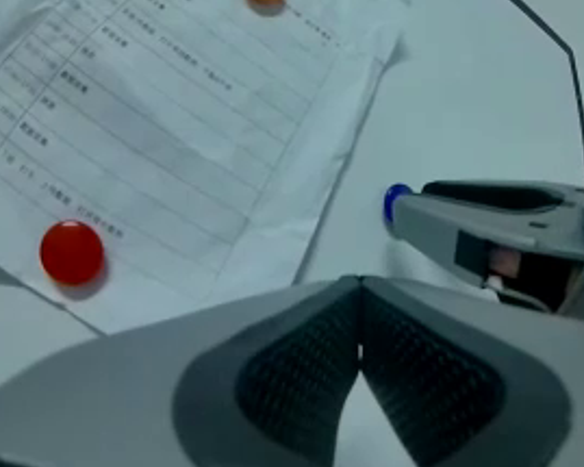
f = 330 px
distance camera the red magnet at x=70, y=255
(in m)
0.147 m
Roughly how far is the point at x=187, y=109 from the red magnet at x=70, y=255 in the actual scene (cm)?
9.2 cm
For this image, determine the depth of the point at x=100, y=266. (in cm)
15.5 cm
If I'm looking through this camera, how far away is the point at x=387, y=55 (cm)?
21.3 cm
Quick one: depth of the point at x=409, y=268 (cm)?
23.3 cm
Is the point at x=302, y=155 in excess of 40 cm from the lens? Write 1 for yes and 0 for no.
0
